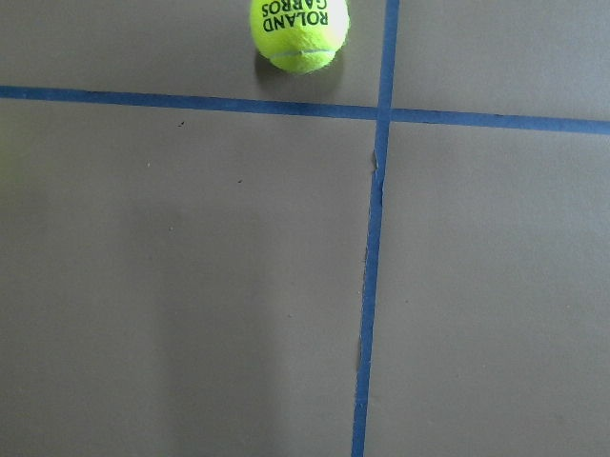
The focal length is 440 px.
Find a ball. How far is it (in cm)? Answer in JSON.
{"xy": [300, 32], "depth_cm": 28.9}
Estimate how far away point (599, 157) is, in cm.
34.5
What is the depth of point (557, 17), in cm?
34.1
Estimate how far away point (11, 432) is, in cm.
37.1
